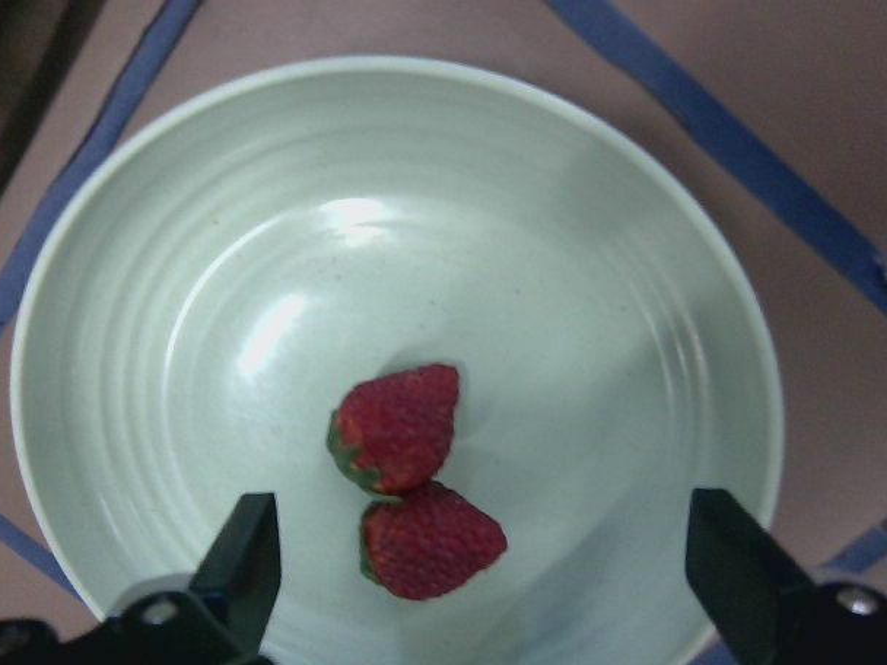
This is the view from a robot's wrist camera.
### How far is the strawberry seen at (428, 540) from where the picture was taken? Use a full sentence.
The strawberry seen at (428, 540) appears at a camera distance of 17.3 centimeters.

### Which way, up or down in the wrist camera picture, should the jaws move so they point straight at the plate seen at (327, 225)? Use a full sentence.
To face the plate seen at (327, 225) head-on, the arm should shift in its camera frame up.

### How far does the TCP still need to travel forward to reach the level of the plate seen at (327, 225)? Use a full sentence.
Measured along the approach axis, the fingertips are short of the plate seen at (327, 225) by 2.8 centimeters.

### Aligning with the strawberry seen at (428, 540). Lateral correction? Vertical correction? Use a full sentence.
Pointing the fingers straight at the strawberry seen at (428, 540) calls for a shift of 1.3 centimeters left and 1.3 centimeters down.

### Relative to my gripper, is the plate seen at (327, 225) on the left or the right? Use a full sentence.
From the hand's current position, the plate seen at (327, 225) is to the left.

